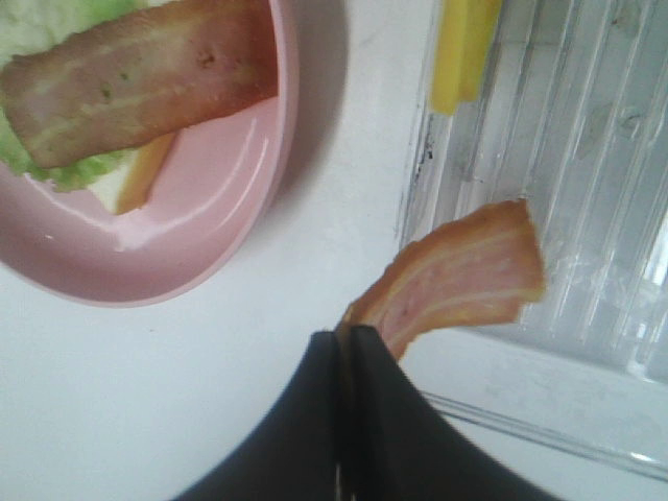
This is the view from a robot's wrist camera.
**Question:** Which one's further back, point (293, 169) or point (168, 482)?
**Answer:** point (168, 482)

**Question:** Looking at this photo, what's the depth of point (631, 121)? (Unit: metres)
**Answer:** 0.180m

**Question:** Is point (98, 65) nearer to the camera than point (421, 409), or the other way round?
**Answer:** point (421, 409)

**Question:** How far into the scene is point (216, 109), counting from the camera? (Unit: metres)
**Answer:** 0.200m

